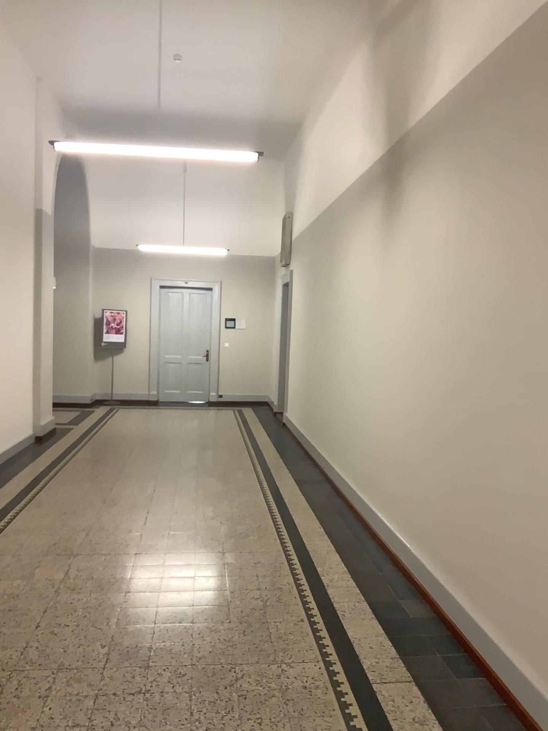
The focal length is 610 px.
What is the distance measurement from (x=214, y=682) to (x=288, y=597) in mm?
939

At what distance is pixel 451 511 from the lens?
3359mm

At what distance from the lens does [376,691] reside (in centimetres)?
266

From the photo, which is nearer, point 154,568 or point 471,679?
point 471,679

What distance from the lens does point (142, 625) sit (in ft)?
10.3

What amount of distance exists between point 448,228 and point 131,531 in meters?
3.08

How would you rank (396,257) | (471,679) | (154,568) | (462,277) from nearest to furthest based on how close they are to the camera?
1. (471,679)
2. (462,277)
3. (154,568)
4. (396,257)

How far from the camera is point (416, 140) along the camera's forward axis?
409cm

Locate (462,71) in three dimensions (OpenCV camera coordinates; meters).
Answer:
(1.07, -1.61, 3.43)

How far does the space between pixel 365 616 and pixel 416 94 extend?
3319 millimetres

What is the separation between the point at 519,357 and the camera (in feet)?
8.88

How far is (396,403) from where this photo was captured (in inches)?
172

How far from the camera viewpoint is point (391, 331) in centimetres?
456

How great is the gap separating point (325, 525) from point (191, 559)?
1289 mm

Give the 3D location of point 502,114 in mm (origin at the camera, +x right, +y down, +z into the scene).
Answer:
(1098, -1163, 2916)

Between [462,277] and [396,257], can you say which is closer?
[462,277]

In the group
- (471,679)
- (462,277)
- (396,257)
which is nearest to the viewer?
(471,679)

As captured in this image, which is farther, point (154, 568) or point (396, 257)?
point (396, 257)

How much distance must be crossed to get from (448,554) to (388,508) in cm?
112

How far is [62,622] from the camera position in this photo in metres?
3.15

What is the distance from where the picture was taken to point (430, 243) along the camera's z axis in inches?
150

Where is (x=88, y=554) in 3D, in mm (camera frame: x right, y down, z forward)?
(-1230, 1310, 4066)

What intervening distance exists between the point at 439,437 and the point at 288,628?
1360 mm
